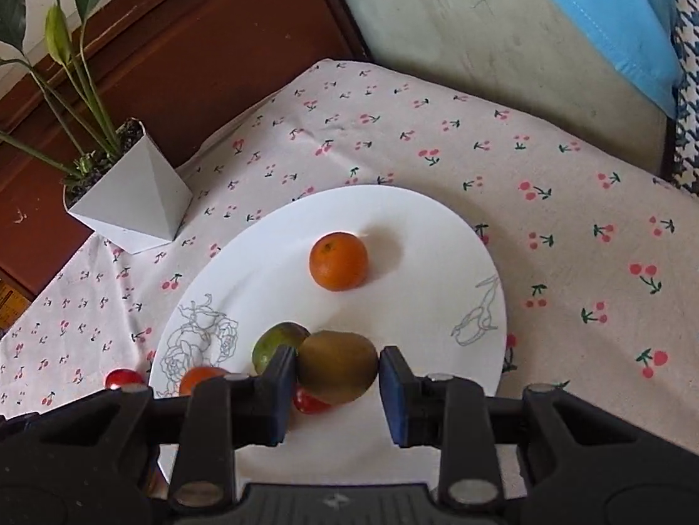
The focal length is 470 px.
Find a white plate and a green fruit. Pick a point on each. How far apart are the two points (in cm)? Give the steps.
White plate: at (429, 299), depth ≈ 22.0 cm
Green fruit: at (336, 367), depth ≈ 13.4 cm
Difference across the image ≈ 4.6 cm
Depth difference = 22.0 - 13.4 = 8.6 cm
Straight-line distance = √(difference across the image² + depth difference²) = √(4.6² + 8.6²) = 9.8 cm
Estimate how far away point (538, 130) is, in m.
0.26
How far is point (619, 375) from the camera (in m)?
0.16
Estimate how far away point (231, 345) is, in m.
0.26
